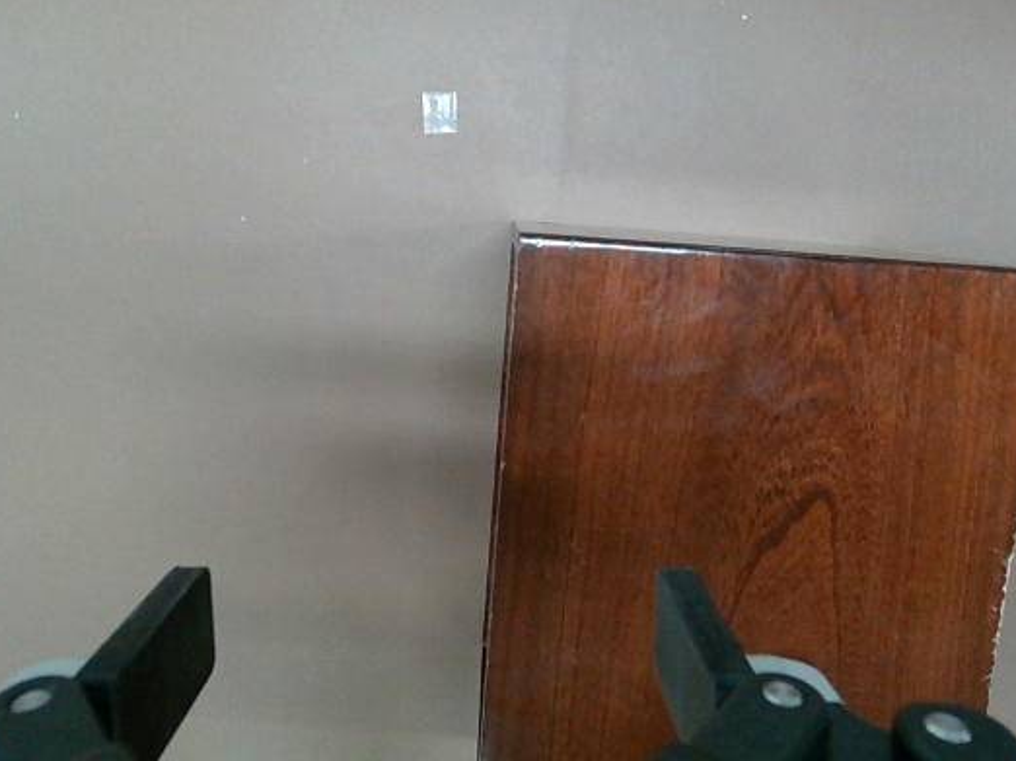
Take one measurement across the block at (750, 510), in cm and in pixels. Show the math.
Physical size ≈ 25.6 cm
Opposite edges: (495, 491), (1013, 530)
Size in pixels = √((1013 − 495)² + (530 − 491)²) = 519 px
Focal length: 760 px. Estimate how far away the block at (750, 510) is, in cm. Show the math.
Depth = focal length × physical size / size in pixels = 760 × 25.6 / 519 = 37.5 cm
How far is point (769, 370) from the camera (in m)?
0.360
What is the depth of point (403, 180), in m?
0.559
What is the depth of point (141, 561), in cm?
60.1
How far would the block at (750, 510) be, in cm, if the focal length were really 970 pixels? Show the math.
Depth = focal length × physical size / size in pixels = 970 × 25.6 / 519 = 47.8 cm
